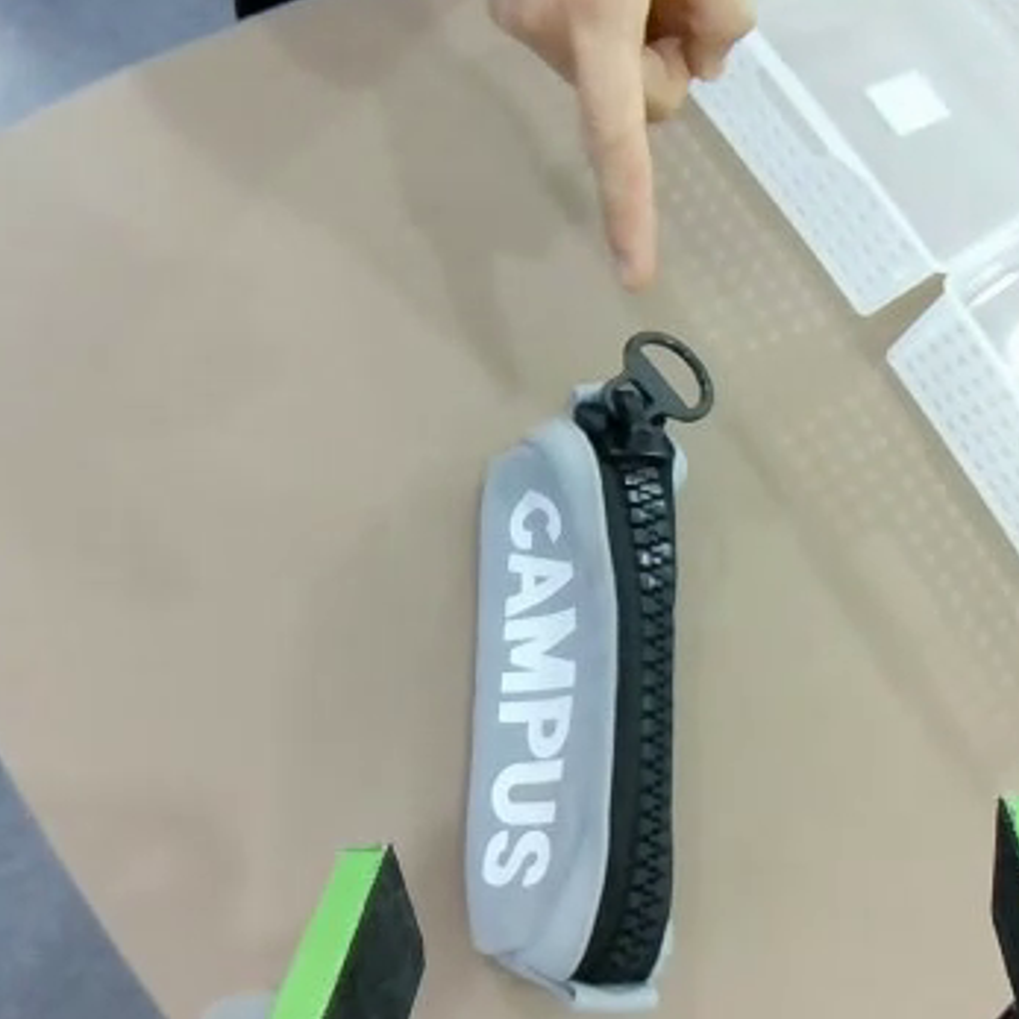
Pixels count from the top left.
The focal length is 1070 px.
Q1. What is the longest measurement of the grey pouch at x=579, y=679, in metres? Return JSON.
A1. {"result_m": 0.213}

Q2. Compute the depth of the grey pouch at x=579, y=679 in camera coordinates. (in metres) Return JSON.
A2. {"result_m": 0.370}

